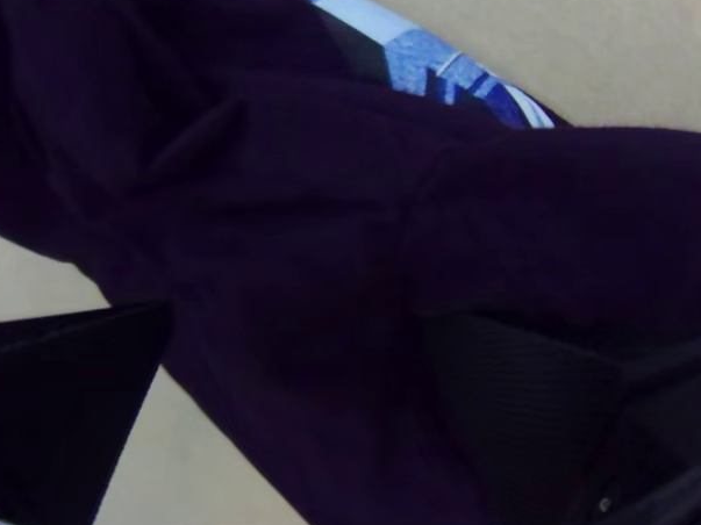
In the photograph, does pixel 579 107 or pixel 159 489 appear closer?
pixel 579 107

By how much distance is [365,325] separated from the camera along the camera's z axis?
0.417 ft

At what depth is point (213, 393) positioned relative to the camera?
0.149 meters

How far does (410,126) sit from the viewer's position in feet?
0.372

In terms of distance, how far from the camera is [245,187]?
0.126 metres

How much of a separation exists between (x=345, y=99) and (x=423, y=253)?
0.172 feet

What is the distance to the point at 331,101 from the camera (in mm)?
114

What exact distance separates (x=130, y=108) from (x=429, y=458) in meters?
0.160

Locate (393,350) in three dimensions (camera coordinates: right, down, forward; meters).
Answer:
(0.014, 0.029, 0.127)

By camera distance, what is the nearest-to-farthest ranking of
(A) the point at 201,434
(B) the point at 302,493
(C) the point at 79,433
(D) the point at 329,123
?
(C) the point at 79,433 → (D) the point at 329,123 → (B) the point at 302,493 → (A) the point at 201,434

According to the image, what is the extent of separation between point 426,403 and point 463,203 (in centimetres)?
6.5

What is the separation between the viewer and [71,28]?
0.102 m

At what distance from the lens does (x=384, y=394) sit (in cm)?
12.8

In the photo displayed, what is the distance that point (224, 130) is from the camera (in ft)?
0.397

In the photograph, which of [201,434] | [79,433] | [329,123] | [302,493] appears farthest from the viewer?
[201,434]

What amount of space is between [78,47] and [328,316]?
132mm

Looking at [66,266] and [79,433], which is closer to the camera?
[79,433]

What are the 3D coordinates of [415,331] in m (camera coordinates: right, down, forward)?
(0.021, 0.022, 0.124)

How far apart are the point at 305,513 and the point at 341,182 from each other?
5.50 inches

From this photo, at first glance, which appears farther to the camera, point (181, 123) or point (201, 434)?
point (201, 434)

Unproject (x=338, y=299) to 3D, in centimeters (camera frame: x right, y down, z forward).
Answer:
(-0.4, 1.2, 12.6)

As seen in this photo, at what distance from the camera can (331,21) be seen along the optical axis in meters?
0.118
